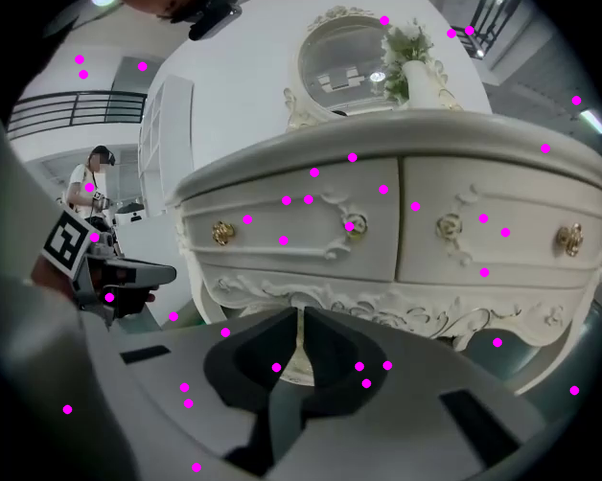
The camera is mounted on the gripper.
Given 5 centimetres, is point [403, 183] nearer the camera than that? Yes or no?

No

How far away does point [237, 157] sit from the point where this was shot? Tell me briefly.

It's roughly 13.8 centimetres from the lens.

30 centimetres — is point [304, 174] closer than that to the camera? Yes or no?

Yes

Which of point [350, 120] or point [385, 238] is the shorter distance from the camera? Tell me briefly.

Point [350, 120], I think.

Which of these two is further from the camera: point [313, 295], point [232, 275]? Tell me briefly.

The more distant is point [232, 275].

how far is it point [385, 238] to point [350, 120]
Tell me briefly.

Straight line: 10.4 centimetres.

